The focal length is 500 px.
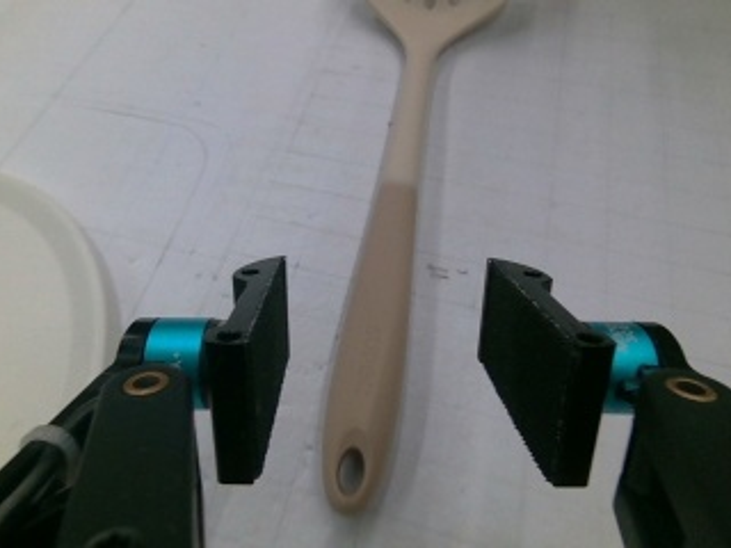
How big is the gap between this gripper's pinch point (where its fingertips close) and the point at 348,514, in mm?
81

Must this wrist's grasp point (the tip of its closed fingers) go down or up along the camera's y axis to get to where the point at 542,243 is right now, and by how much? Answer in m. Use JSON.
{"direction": "up", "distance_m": 0.020}

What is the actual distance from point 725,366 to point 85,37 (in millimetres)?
349

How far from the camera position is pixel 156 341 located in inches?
3.10

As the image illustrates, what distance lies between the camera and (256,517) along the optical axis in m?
0.155

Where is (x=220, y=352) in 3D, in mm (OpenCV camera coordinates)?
(-22, 12, 73)

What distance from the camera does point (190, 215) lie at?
0.213 m

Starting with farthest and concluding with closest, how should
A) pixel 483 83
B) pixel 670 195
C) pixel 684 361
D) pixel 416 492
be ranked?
pixel 483 83 > pixel 670 195 > pixel 416 492 > pixel 684 361

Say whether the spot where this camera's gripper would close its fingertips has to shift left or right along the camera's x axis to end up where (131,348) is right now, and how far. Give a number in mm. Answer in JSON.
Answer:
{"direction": "left", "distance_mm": 41}

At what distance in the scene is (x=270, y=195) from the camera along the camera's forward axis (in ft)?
0.718

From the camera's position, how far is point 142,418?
60 mm

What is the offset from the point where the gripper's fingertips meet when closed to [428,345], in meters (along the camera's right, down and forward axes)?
(0.020, 0.019, 0.070)

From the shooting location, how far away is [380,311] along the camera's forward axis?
0.172 metres

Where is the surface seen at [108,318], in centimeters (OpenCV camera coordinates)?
(-9.6, 1.7, 18.0)

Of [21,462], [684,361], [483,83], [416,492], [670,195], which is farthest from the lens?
[483,83]

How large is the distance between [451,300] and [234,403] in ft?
0.427

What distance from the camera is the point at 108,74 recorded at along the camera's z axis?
26.0 centimetres

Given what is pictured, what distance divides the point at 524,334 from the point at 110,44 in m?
0.289

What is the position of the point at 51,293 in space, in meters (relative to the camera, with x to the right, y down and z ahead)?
(-0.119, 0.007, 0.181)

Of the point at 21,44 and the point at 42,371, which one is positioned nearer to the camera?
the point at 42,371

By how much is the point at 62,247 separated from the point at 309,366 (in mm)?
111

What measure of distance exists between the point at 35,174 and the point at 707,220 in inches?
11.82

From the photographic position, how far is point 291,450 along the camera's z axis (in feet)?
0.541

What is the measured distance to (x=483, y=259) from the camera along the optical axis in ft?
0.667

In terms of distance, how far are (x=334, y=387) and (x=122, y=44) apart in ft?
0.780

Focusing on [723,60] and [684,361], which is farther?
[723,60]

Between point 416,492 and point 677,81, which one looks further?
point 677,81
